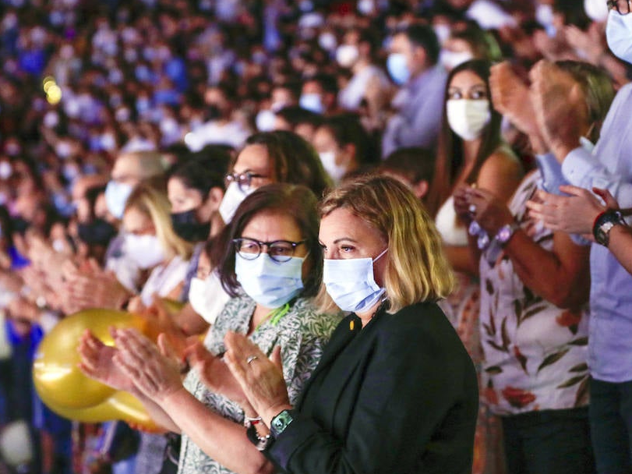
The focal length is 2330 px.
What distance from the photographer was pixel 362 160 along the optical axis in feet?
32.0

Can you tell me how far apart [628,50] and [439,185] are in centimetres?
224

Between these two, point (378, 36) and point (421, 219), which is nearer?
point (421, 219)

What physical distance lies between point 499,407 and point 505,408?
1.8 inches

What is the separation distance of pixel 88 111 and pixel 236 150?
2421 centimetres

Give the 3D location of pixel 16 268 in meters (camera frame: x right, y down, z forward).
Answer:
(-2.07, 0.22, 16.23)

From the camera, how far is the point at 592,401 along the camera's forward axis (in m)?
5.88

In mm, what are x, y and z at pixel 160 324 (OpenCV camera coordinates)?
(-496, 279, 7459)

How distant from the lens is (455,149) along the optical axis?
806 cm

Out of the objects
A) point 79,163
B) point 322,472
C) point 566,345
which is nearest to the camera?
point 322,472

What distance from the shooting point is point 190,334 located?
7.52m

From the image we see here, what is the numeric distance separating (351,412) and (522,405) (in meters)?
2.04

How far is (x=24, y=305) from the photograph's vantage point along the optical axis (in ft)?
44.0

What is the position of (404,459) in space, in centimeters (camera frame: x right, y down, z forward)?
(16, 41, 428)

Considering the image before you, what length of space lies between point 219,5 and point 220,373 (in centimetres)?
3141

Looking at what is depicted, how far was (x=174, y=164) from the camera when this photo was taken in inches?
354

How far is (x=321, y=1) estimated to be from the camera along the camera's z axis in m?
32.7

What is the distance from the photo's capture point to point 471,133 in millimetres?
7740

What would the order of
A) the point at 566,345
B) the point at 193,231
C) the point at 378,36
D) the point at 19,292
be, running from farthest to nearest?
the point at 378,36, the point at 19,292, the point at 193,231, the point at 566,345

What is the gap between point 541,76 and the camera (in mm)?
6037

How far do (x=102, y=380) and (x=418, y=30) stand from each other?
6192 millimetres
